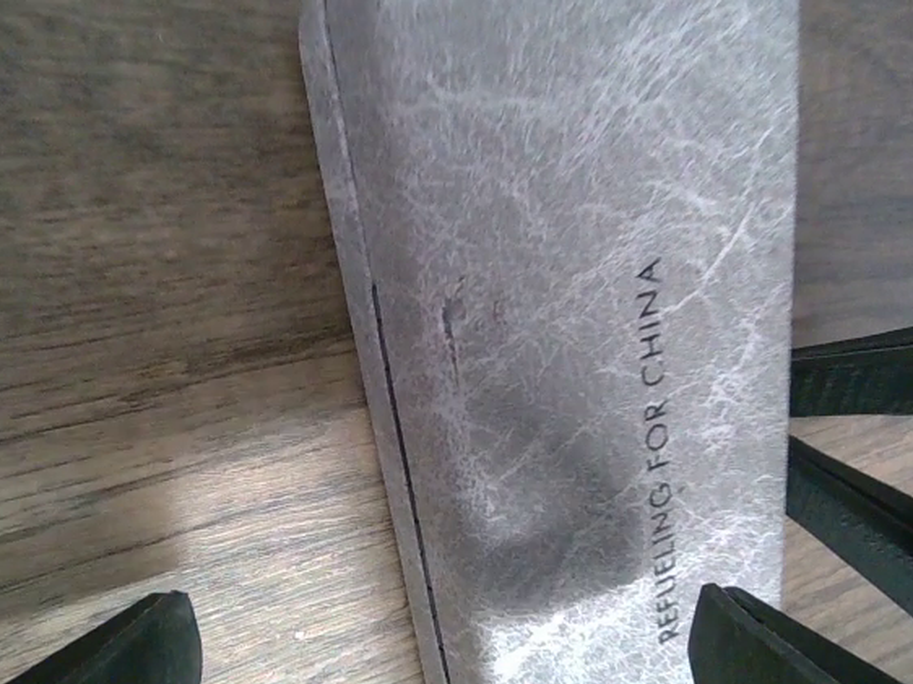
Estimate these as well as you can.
Operator: how much do i slide the jaws over and up or down so they're lined up on the grey case at pixel (559, 177)
Robot: To center the grey case at pixel (559, 177) on the tool axis, the gripper moves 14 mm to the right and 63 mm up.
Operator: what depth is the grey case at pixel (559, 177) at
Robot: Relative to the camera, the grey case at pixel (559, 177) sits at a depth of 80 mm.
